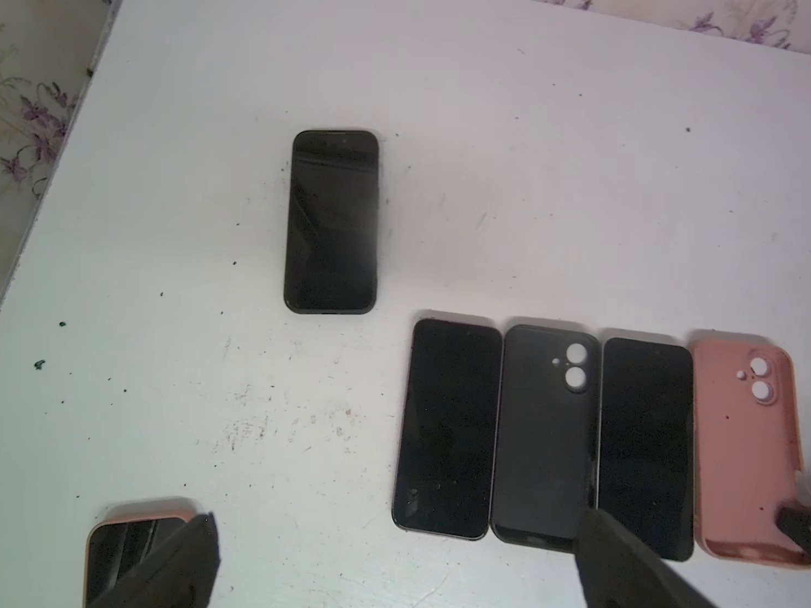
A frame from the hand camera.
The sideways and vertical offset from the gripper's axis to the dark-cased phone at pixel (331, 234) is five centimetres to the left and one centimetre up.
